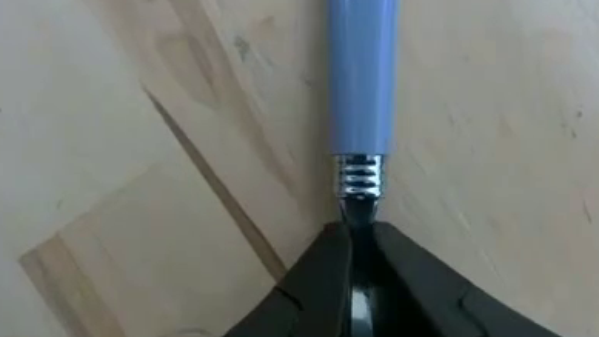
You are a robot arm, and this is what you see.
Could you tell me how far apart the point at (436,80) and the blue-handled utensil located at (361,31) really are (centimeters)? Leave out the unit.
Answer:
2.0
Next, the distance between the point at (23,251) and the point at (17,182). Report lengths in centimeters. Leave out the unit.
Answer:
1.5
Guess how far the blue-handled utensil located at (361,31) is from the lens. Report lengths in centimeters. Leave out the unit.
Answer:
10.2
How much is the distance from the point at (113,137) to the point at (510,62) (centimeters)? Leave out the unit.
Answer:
8.8
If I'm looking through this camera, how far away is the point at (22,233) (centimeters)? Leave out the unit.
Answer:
11.2
